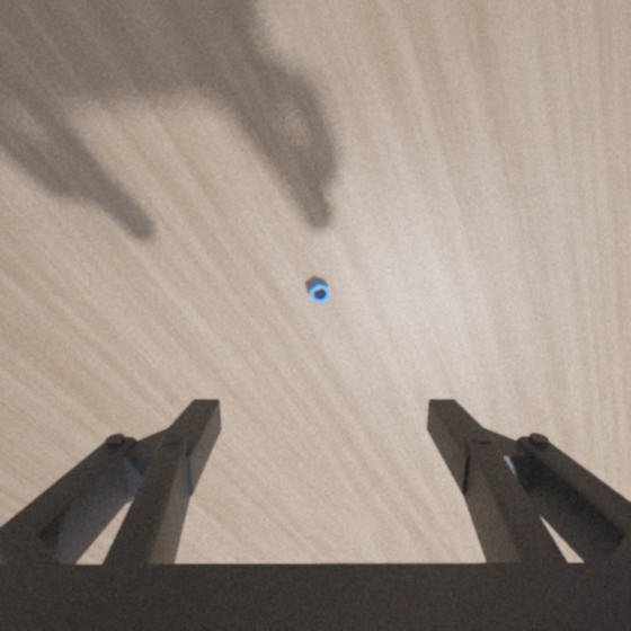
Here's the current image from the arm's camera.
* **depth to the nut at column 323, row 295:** 0.190 m
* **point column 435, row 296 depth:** 0.198 m
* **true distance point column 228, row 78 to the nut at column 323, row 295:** 0.101 m
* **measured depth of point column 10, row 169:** 0.152 m
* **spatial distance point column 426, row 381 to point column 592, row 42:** 0.174 m
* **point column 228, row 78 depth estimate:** 0.141 m
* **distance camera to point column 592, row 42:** 0.144 m
